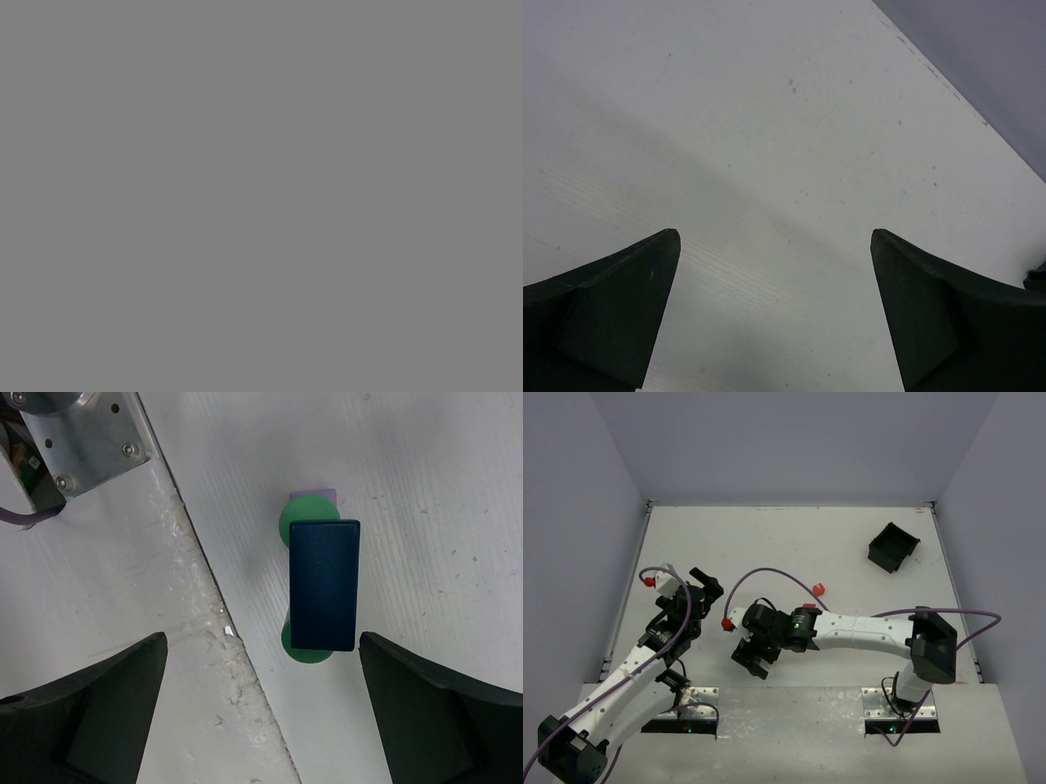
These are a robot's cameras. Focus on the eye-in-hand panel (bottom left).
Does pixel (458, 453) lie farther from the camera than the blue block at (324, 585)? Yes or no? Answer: yes
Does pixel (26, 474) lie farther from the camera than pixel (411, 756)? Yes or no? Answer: yes
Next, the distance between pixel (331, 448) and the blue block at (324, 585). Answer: 125 millimetres
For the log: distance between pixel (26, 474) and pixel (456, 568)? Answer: 322 millimetres
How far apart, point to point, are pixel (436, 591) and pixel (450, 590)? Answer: 10 millimetres
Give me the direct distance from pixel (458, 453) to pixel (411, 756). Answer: 200 millimetres
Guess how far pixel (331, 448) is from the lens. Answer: 219 millimetres
